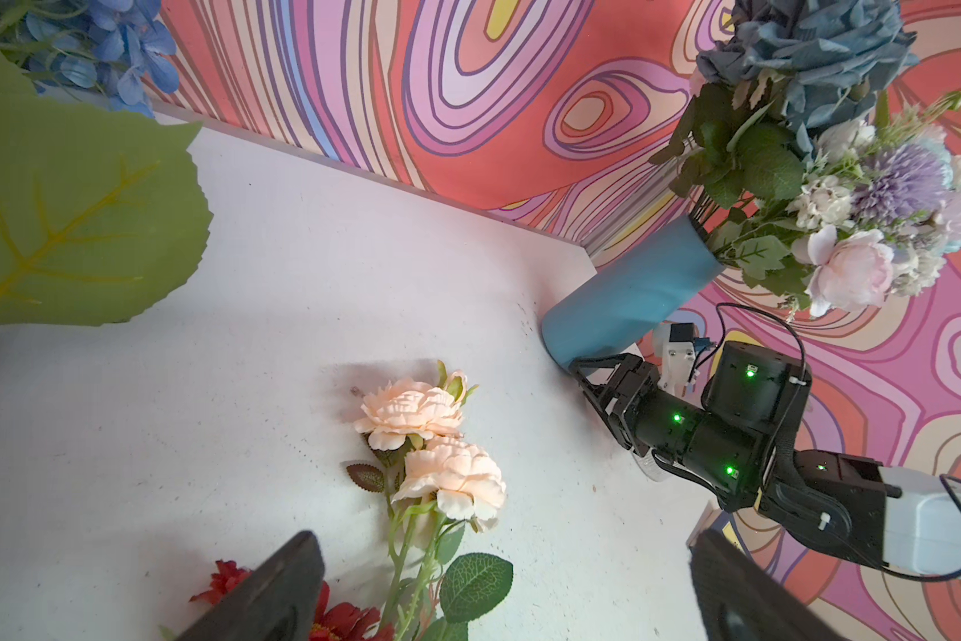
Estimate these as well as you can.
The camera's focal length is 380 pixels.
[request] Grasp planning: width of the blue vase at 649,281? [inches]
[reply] I'd put it at 3.4 inches.
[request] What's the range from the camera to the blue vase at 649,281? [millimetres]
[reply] That's 412 millimetres.
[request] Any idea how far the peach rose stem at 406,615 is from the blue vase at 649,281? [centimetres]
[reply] 35.2 centimetres
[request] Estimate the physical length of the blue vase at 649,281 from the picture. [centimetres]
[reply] 20.5 centimetres end to end.
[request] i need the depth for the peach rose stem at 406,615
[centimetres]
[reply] About 20.3 centimetres.
